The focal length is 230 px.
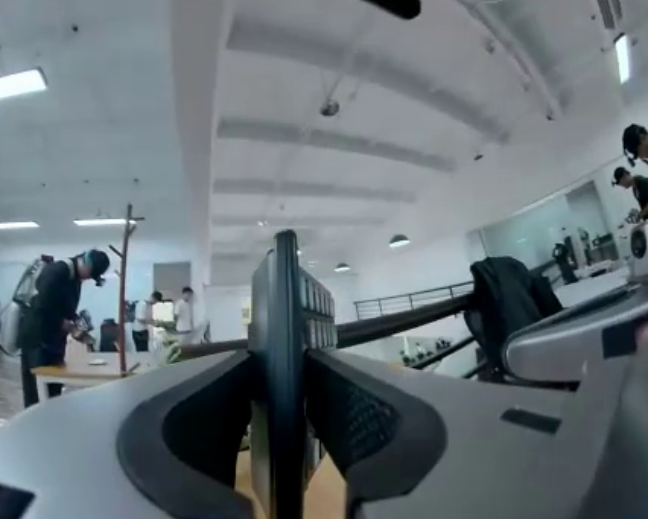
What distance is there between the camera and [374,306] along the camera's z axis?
7.53 meters

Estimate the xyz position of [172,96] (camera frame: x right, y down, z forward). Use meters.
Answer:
(-1.878, -2.126, 2.139)

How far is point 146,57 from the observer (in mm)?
1493

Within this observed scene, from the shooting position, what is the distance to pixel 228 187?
4.45 meters

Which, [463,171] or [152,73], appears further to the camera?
[463,171]

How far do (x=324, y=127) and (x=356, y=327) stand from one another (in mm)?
3711

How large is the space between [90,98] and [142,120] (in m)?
0.81

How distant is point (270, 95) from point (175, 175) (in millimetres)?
2519

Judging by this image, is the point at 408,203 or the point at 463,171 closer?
the point at 463,171

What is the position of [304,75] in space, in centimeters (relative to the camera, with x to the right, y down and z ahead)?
(-15.5, -240.1, 249.3)

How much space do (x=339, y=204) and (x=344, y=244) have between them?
223.7cm

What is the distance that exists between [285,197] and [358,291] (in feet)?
14.10

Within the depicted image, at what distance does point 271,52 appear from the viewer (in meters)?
1.84

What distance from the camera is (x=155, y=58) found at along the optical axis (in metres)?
1.56

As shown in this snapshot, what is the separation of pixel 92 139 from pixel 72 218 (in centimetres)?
298.4

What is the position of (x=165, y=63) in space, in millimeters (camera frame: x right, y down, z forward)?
(-1695, -2238, 1666)

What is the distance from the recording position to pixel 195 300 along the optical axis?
17.011 ft

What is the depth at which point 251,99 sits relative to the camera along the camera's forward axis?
2.69 meters

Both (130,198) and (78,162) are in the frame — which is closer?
(78,162)

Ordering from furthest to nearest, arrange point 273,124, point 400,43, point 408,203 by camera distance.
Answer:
point 408,203 > point 273,124 > point 400,43

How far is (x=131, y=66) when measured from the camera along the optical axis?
1496 mm

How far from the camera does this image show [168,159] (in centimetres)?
323.8

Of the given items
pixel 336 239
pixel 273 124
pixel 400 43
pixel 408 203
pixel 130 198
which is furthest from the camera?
pixel 336 239
